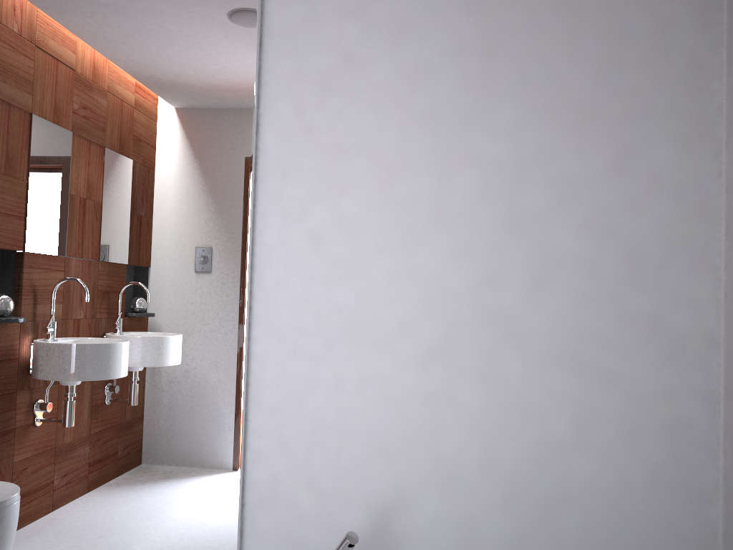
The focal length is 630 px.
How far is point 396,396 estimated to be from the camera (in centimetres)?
145

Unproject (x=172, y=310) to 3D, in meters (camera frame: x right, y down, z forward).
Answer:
(-0.46, 0.08, 1.49)

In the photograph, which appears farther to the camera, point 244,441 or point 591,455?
point 244,441

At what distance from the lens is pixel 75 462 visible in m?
1.51

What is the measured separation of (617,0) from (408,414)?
104 centimetres

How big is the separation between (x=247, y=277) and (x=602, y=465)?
90cm

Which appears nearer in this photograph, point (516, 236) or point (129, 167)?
point (516, 236)

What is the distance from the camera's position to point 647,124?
141cm

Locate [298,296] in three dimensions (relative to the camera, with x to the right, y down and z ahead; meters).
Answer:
(-0.16, 0.05, 1.48)

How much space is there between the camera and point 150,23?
5.03 ft

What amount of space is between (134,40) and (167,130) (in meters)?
0.24

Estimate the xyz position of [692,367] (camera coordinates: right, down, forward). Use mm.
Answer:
(705, 200, 1373)

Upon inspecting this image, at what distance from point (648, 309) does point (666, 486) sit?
0.38m

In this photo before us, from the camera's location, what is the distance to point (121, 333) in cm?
151

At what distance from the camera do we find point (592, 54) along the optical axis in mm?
1428

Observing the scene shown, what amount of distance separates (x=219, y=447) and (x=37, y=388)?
0.47 m

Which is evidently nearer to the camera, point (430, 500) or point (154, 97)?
point (430, 500)

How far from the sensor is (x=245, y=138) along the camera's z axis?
1.49 meters

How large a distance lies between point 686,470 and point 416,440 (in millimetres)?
581

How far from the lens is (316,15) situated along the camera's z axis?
4.95 ft

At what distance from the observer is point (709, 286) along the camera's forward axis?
1375 mm
